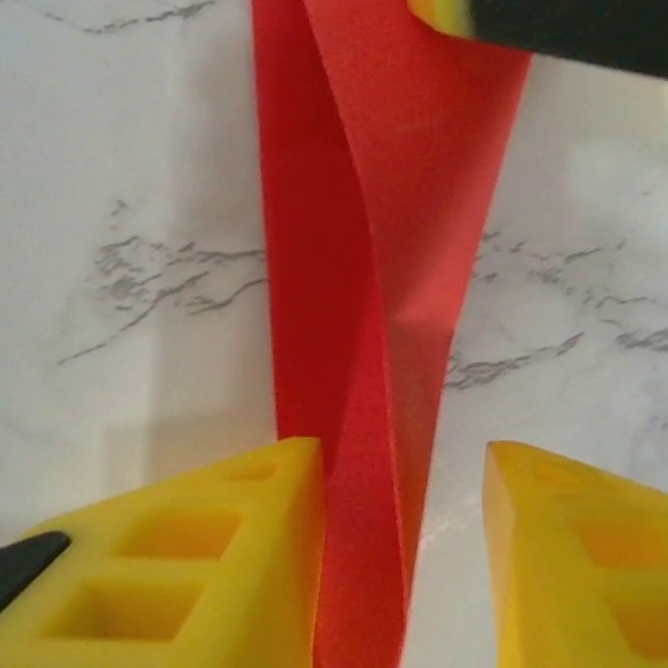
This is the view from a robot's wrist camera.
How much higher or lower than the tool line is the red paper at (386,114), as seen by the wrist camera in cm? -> 5.0cm up
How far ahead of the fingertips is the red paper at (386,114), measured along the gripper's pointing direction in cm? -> 1.4cm
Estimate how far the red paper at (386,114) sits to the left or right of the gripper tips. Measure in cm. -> 0.3cm to the left
